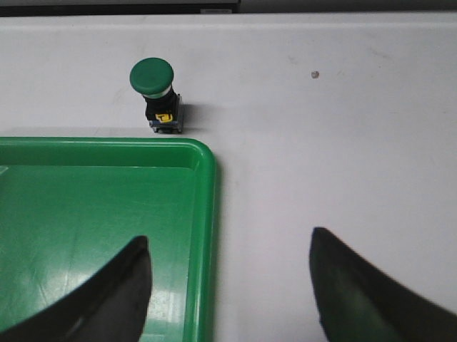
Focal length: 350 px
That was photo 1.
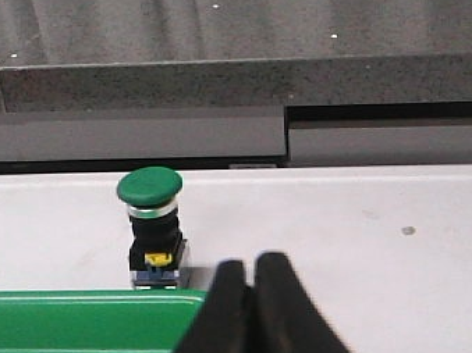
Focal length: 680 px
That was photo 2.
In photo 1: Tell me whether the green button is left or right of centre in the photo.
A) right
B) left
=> B) left
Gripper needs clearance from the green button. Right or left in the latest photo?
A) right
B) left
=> A) right
